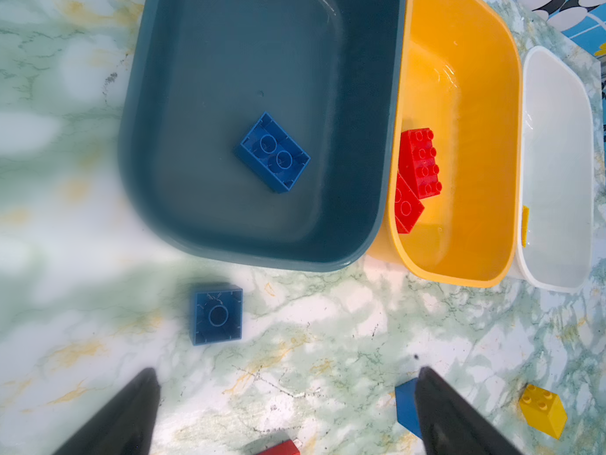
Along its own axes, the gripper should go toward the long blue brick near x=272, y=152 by 0.3 inches to the left and 1.2 inches up.
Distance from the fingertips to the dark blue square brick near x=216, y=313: 4.6 inches.
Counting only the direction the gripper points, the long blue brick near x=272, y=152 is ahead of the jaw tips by 5.8 inches.
